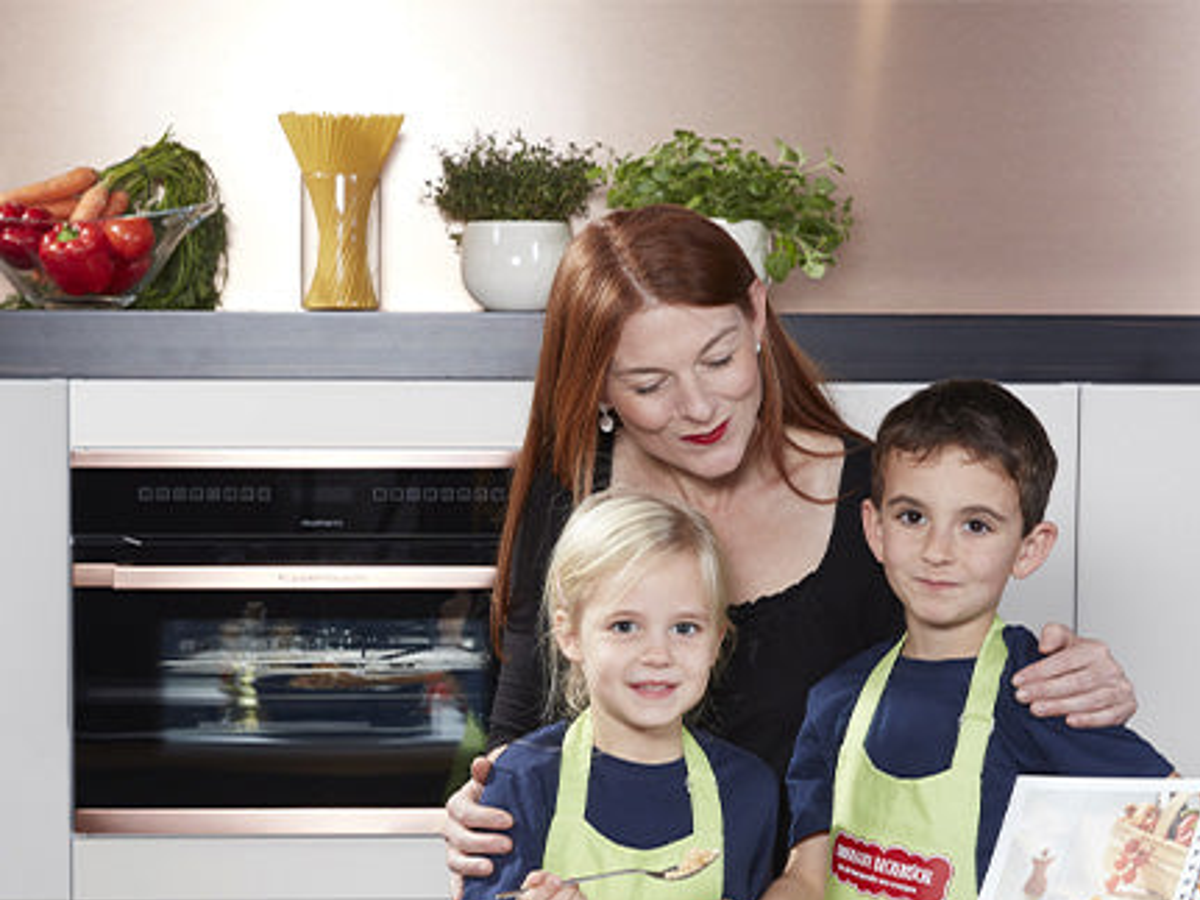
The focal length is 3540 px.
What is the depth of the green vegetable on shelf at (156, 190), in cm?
444.2
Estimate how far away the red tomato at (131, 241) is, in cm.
422.1
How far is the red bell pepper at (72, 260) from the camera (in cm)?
421.3
